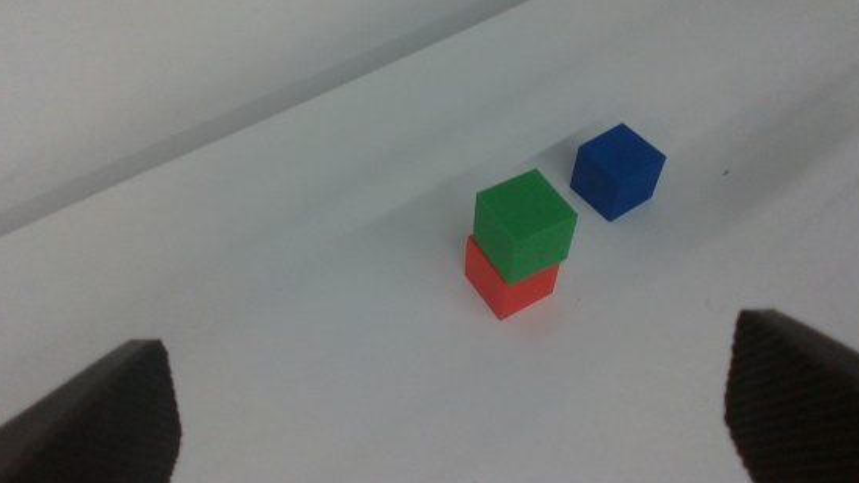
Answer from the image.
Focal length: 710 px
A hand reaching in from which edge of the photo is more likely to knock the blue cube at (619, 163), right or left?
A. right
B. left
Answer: A.
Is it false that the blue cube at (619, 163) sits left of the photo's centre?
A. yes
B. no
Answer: A.
